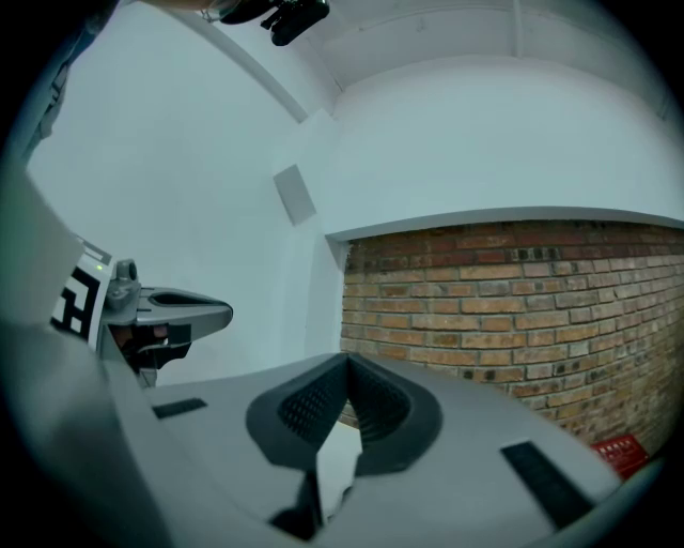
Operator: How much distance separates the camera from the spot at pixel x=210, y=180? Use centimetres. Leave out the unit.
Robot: 40.0
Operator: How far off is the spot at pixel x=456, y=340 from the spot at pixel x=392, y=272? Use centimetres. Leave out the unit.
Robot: 35.3
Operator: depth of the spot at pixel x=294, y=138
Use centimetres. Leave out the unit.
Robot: 66.7
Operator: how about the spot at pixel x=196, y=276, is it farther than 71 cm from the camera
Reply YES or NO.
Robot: NO
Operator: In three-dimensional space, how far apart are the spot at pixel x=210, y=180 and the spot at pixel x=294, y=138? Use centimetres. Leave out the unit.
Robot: 50.1
